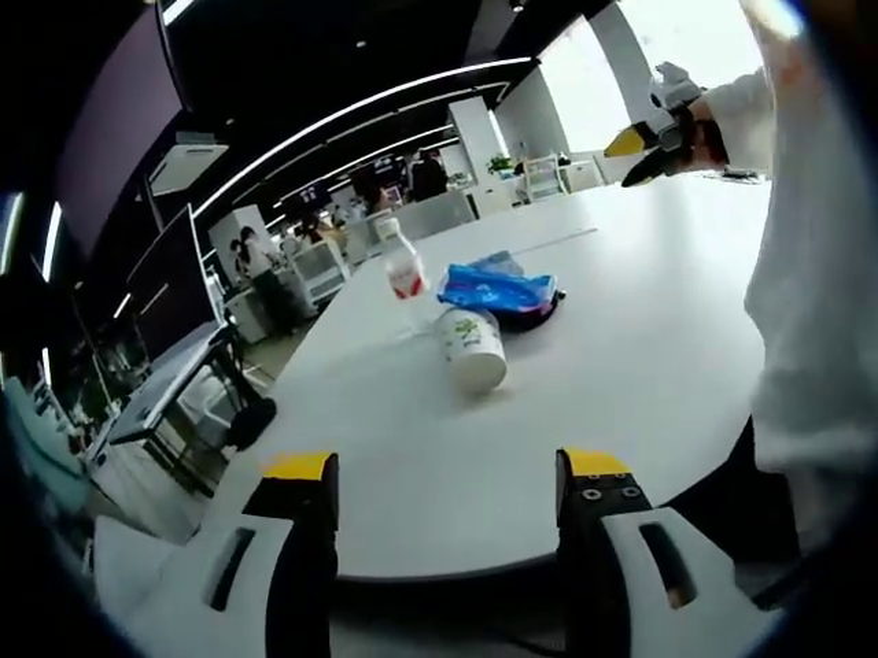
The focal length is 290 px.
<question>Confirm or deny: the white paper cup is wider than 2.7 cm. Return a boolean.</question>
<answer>True</answer>
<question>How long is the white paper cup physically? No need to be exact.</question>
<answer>9 cm</answer>
